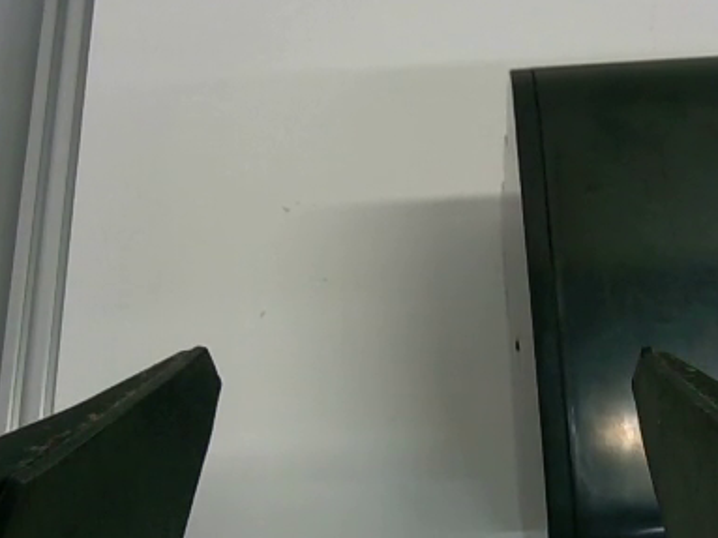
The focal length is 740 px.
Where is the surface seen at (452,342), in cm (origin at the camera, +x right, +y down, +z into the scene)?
(5.4, 4.2, 41.9)

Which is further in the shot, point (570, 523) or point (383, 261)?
point (383, 261)

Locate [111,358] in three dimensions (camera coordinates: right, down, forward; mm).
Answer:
(-143, 53, 452)

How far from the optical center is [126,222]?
47.4 cm

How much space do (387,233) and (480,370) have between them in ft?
0.33

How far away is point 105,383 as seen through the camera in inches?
17.64

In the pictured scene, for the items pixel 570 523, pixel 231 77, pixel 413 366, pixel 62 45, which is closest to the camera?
pixel 570 523

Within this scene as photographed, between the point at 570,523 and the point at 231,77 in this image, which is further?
the point at 231,77

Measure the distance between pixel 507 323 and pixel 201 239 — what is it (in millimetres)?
192

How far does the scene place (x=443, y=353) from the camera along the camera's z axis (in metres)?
0.42

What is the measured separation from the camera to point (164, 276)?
461mm

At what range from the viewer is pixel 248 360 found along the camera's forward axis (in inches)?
17.21

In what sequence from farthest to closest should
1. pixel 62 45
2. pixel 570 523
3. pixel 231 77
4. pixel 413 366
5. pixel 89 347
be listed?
pixel 62 45 → pixel 231 77 → pixel 89 347 → pixel 413 366 → pixel 570 523

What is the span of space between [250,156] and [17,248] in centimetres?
17.2

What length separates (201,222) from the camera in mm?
466

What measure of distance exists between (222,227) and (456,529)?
8.86 inches

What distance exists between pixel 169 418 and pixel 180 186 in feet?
1.19

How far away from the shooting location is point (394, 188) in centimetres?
45.0

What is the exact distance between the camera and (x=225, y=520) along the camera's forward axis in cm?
41.5

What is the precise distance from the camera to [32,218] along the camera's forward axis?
20.31 inches

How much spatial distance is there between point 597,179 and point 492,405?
0.20 meters

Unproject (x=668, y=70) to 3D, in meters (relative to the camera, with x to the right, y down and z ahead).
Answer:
(0.110, -0.071, 0.250)
